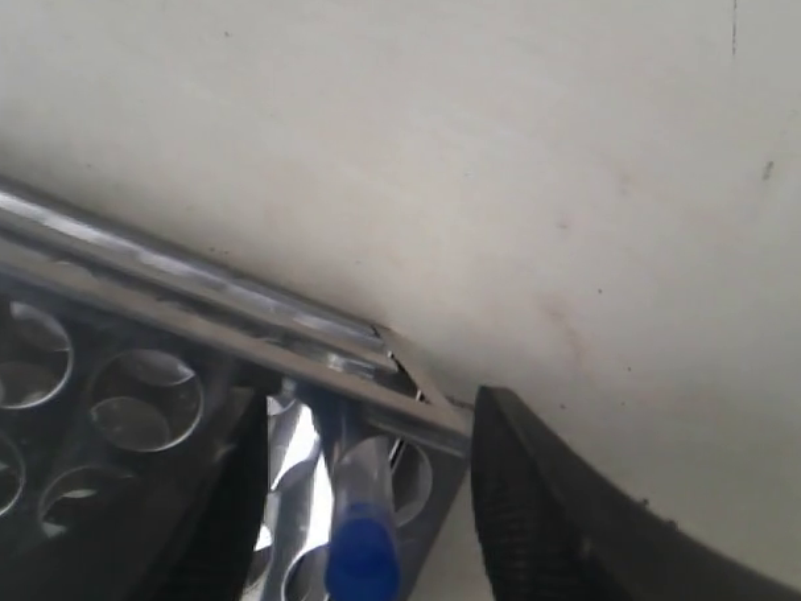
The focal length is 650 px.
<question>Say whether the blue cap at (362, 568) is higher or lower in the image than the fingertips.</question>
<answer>lower</answer>
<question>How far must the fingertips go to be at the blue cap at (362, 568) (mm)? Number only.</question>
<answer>23</answer>
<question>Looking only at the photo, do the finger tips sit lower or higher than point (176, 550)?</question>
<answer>higher</answer>
